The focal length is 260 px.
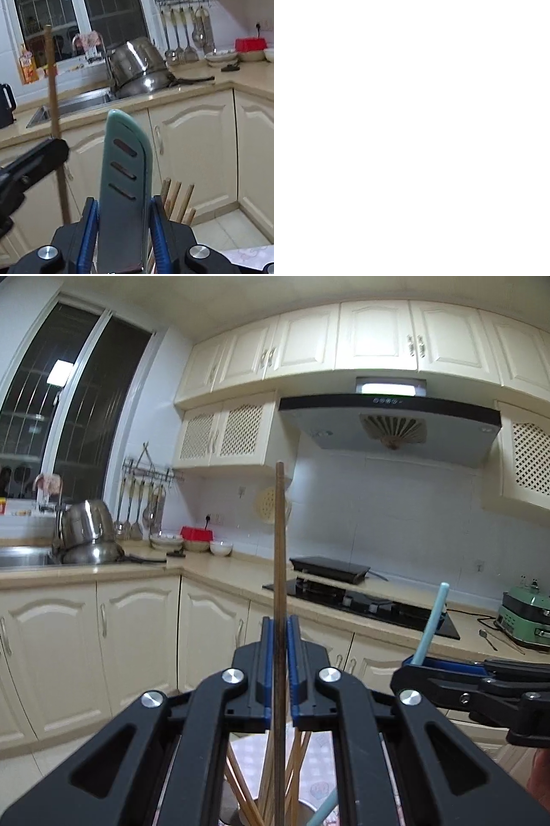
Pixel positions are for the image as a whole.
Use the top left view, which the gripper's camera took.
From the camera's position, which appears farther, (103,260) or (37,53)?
(37,53)

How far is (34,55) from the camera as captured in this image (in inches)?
60.30

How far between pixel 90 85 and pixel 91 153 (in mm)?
620

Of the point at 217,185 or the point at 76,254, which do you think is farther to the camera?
the point at 217,185

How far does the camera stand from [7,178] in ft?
0.43

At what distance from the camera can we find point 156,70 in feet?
4.19

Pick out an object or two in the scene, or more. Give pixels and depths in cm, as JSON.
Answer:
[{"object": "kitchen counter", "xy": [267, 78], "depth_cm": 106.8}, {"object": "teal knife sheath", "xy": [126, 191], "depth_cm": 11.1}]

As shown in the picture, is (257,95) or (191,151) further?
(191,151)

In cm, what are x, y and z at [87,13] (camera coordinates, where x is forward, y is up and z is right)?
(151.6, 80.6, -31.4)

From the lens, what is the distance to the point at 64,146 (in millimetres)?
167

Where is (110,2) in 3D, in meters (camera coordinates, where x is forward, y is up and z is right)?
(1.524, 0.885, -0.166)

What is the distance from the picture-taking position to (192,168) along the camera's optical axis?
1262 mm

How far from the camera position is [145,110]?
3.642 feet

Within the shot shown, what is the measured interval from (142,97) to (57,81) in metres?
0.68

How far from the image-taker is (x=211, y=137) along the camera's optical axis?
48.25 inches

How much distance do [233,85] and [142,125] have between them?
47.1 centimetres

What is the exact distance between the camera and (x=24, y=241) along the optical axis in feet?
3.95

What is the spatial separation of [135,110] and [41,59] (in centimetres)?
85.8
